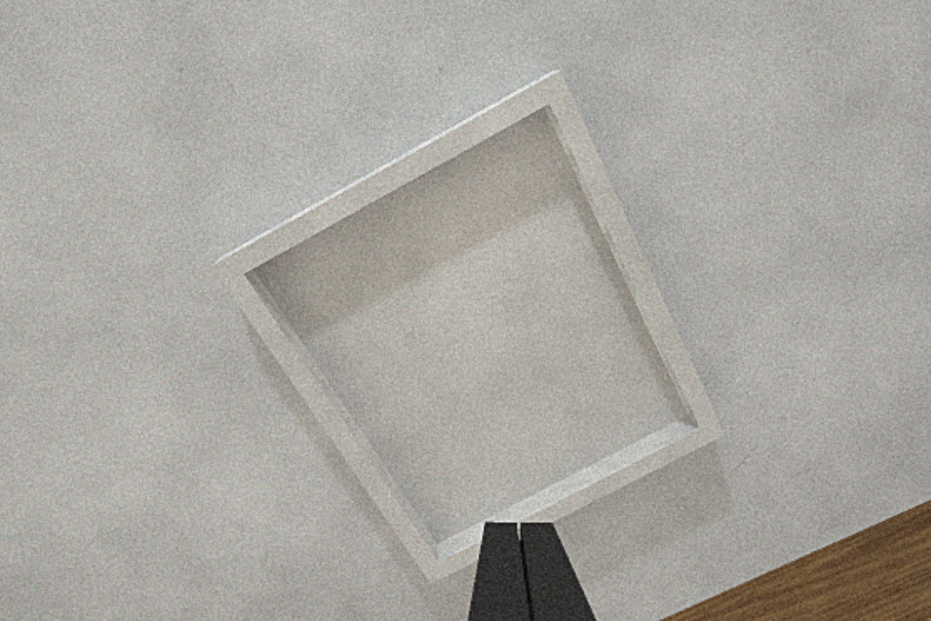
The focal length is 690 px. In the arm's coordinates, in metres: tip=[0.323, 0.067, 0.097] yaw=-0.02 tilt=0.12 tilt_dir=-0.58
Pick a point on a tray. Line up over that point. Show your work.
Tray: pixel (478, 329)
Spot straight below the gripper: (466, 349)
Offset right in the image ≈ 0.005 m
Offset up in the image ≈ 0.008 m
Image right, in the arm's axes = (cos(yaw), sin(yaw)) = (cos(-0.02), sin(-0.02)) = (1.000, -0.020)
Image up, in the arm's axes = (-sin(yaw), cos(yaw)) = (0.020, 1.000)
Move = offset right × image right + offset up × image up = 0.005 × (1.000, -0.020) + 0.008 × (0.020, 1.000) = (0.005, 0.008) m
Target = tip + move = (0.323, 0.067) + (0.005, 0.008) = (0.328, 0.075) m
Distance to move = √(0.005² + 0.008²) = 0.009 m
Lined up to begin with (within 0.02 m)? 0.009 < 0.02, so yes
